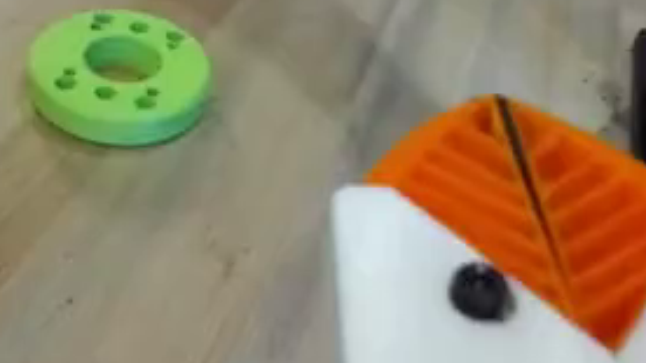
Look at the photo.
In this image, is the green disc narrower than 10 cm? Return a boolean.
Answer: True
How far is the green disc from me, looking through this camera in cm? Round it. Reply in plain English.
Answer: Estimated at 44 cm.
